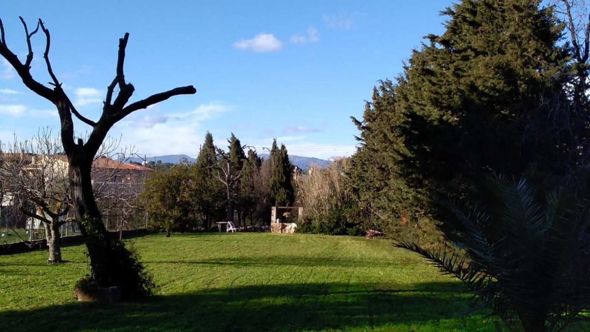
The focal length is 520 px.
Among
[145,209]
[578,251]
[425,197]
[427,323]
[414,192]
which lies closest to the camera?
[578,251]

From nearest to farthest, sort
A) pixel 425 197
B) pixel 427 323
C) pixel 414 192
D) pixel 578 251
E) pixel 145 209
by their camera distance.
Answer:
1. pixel 578 251
2. pixel 427 323
3. pixel 425 197
4. pixel 414 192
5. pixel 145 209

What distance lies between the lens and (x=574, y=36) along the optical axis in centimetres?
1602

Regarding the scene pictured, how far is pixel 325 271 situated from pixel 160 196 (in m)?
22.3

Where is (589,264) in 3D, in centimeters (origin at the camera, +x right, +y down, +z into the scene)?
(254, 85, 452)

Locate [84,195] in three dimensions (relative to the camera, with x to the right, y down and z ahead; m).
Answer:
(-3.95, 0.56, 9.81)

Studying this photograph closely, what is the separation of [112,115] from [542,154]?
9.75 m

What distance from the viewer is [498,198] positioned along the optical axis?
15.6ft

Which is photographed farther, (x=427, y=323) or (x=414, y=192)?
(x=414, y=192)

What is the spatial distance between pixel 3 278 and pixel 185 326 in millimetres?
7472

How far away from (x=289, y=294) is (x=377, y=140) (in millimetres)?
19880

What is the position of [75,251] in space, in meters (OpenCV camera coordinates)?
(-8.93, 3.47, 21.31)

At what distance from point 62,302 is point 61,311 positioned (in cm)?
89

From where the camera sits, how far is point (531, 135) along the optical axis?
1252cm

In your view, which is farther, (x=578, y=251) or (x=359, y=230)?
(x=359, y=230)

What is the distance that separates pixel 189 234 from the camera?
3688 centimetres

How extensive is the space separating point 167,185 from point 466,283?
33.2 meters

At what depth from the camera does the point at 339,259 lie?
66.7ft

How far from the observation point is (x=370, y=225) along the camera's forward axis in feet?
116

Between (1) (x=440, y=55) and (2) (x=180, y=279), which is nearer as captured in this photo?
(2) (x=180, y=279)

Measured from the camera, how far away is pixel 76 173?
31.7 feet

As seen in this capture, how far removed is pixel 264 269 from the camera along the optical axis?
16094mm

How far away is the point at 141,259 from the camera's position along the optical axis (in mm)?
18016
